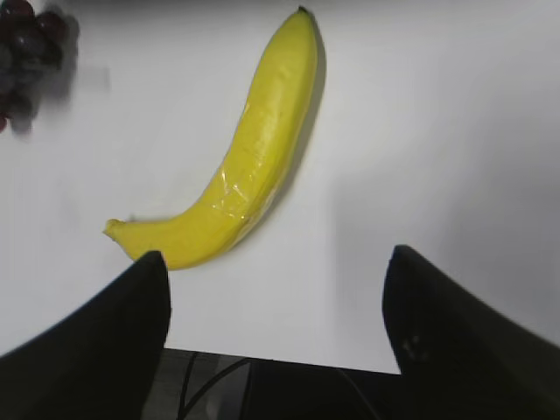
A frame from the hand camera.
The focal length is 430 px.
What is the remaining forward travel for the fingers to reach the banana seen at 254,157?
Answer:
About 12.1 cm.
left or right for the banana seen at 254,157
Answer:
Left.
